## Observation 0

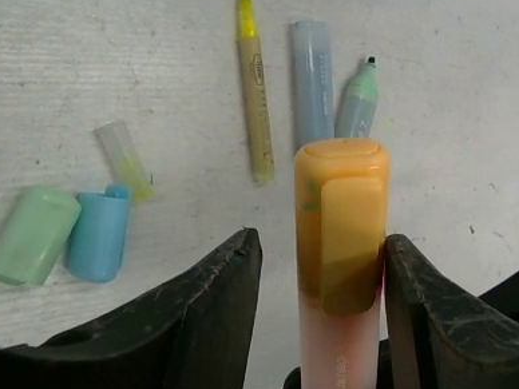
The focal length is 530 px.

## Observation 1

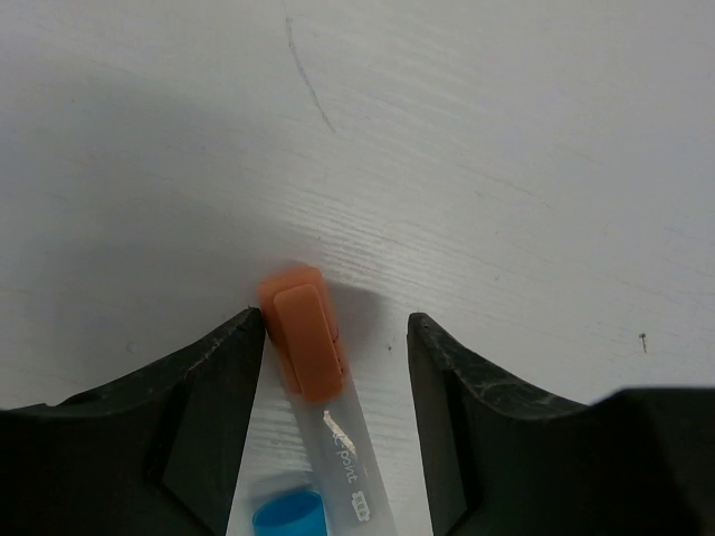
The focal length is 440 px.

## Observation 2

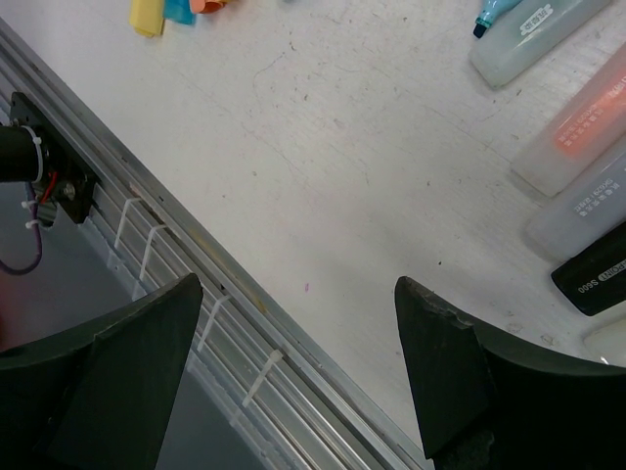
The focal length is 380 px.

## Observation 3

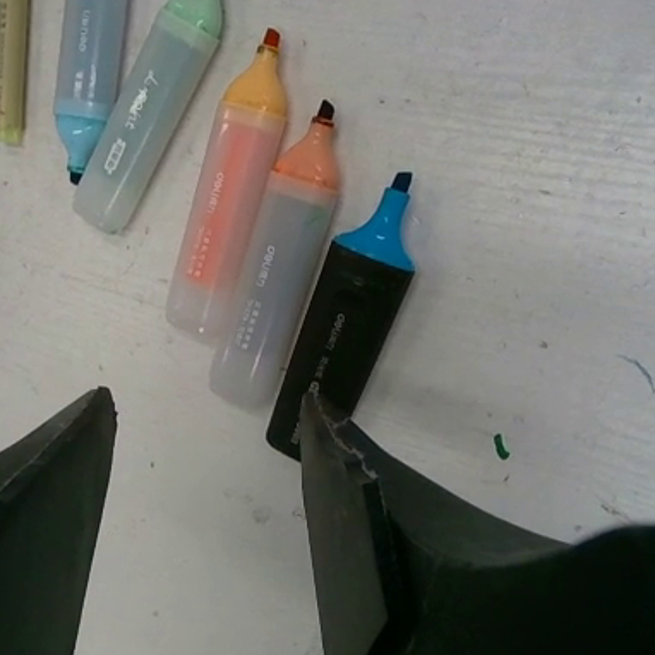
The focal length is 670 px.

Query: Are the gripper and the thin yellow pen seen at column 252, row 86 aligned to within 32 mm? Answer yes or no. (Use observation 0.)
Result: no
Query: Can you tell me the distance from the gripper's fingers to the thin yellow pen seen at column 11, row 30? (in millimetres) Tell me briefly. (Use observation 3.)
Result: Something like 187 mm.
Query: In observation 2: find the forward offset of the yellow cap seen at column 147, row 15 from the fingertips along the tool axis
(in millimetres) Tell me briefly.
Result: Approx. 235 mm.
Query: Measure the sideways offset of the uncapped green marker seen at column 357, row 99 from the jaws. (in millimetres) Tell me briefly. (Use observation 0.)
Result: About 16 mm to the right, I think.
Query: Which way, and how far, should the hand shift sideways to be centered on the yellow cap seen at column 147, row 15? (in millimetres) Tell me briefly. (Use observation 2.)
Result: Estimate: 123 mm to the left.
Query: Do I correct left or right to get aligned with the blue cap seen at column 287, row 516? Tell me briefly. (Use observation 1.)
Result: Left for the blue cap seen at column 287, row 516.
